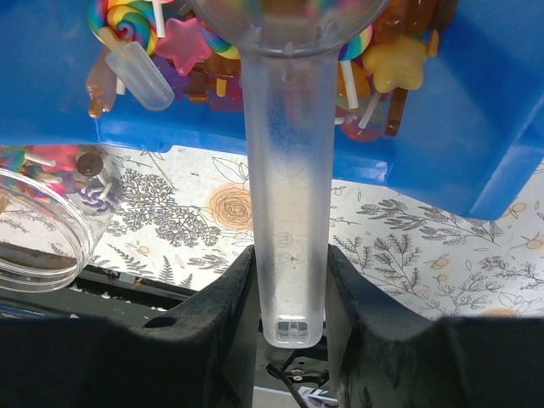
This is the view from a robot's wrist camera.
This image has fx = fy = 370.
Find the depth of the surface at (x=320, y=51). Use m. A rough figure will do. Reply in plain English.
The surface at (x=320, y=51) has a depth from the camera of 0.09 meters.
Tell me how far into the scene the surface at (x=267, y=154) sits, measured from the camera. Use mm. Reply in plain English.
The distance from the camera to the surface at (x=267, y=154) is 100 millimeters.
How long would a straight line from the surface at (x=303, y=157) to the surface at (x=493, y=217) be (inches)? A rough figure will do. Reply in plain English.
The Euclidean distance from the surface at (x=303, y=157) to the surface at (x=493, y=217) measures 2 inches.
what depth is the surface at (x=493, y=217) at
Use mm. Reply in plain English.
From the lens, the surface at (x=493, y=217) is about 98 millimeters away.
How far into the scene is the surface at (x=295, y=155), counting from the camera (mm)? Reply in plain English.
Measured from the camera, the surface at (x=295, y=155) is 99 millimeters away.
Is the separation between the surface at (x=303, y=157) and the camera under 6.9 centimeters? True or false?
false
